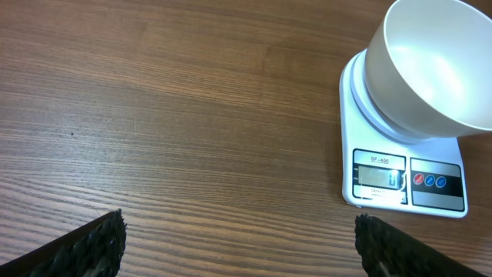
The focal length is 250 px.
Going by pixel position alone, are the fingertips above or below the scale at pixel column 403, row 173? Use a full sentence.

The fingertips appear below the scale at pixel column 403, row 173 in the image.

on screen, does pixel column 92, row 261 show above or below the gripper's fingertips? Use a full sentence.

In the photo, pixel column 92, row 261 is below the gripper's fingertips.

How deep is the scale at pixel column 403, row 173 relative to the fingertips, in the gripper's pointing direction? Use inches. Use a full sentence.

Measured along the approach axis, the fingertips are short of the scale by 6.6 inches.

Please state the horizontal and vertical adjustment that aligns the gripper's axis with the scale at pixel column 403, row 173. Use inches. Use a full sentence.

The sideways and vertical offset from the gripper's axis to the scale at pixel column 403, row 173 is 7.1 inches to the right and 3.5 inches down.

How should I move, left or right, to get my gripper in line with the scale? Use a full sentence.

The lateral correction needed for the scale is to the right.

